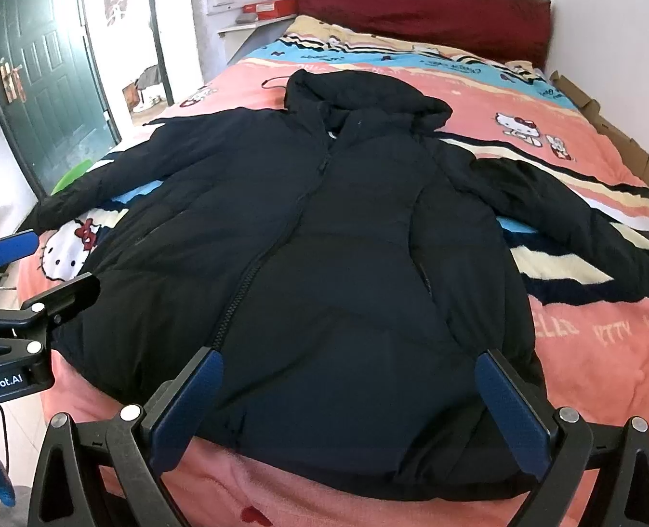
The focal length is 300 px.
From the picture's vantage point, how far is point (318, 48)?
3.769 feet

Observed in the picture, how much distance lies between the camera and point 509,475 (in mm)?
135

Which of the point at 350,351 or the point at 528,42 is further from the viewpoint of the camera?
the point at 528,42

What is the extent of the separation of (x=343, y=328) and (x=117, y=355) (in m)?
0.191

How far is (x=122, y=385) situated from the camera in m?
0.188

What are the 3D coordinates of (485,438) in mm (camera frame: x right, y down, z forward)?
(102, 114, 148)

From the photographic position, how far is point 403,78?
0.841 m

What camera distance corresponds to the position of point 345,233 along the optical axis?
0.312m

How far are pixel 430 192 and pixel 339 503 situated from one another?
14.89 inches

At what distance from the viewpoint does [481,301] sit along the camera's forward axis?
0.236m

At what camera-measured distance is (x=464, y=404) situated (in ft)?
0.556

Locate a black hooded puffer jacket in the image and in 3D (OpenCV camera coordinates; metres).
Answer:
(342,273), at (0.016, 0.008, 0.256)

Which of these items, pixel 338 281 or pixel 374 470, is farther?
pixel 338 281

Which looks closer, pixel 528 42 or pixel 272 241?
pixel 272 241

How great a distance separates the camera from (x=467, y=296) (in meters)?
0.240

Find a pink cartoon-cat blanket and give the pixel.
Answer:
(607,368)

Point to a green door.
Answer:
(48, 65)

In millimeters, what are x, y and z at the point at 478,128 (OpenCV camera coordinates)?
(373, -336, 613)

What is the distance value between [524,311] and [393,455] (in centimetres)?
17.2

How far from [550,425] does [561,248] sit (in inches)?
14.80
